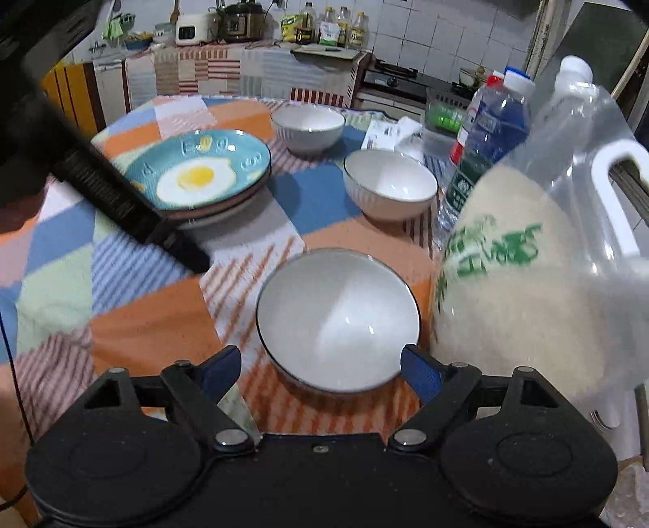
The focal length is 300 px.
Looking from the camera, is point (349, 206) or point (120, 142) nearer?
point (349, 206)

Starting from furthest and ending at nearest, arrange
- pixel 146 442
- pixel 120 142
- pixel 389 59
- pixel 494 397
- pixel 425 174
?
pixel 389 59 > pixel 120 142 > pixel 425 174 > pixel 494 397 > pixel 146 442

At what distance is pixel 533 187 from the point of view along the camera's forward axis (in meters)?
0.188

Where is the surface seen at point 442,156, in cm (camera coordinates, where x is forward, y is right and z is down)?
(51.2, 23.4, -23.8)

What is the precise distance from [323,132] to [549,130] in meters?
0.317

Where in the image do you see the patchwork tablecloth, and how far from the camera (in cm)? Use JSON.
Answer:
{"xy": [154, 321], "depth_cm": 25.8}

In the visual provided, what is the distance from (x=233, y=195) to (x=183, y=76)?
4.846 ft

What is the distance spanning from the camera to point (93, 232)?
1.040 ft

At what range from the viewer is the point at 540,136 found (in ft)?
0.630

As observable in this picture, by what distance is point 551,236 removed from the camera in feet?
0.535

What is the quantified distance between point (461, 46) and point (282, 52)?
38.39 inches

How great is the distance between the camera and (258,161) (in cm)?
37.7

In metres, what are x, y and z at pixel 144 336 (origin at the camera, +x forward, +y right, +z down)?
(0.247, -0.163, 0.052)

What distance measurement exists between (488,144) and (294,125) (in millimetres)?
345

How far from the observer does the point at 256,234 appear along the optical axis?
341mm

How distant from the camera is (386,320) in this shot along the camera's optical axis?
0.258 m

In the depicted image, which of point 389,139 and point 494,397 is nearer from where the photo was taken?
point 494,397

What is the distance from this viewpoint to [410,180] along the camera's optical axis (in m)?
0.407
